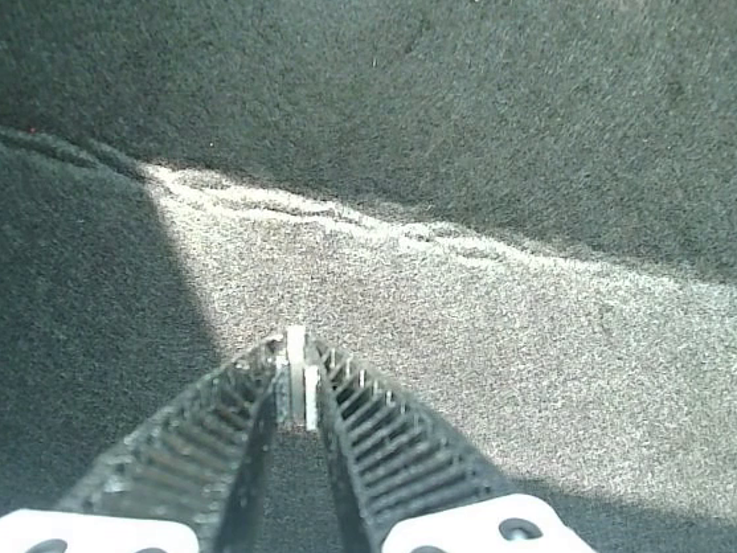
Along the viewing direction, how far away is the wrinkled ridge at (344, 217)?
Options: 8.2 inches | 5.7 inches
8.2 inches
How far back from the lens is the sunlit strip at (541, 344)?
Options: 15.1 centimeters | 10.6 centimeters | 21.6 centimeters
21.6 centimeters
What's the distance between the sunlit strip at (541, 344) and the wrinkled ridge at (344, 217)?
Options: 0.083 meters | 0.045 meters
0.083 meters
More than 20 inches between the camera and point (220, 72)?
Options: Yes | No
No
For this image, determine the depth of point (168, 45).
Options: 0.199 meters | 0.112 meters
0.199 meters
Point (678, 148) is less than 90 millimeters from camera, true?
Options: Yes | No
No
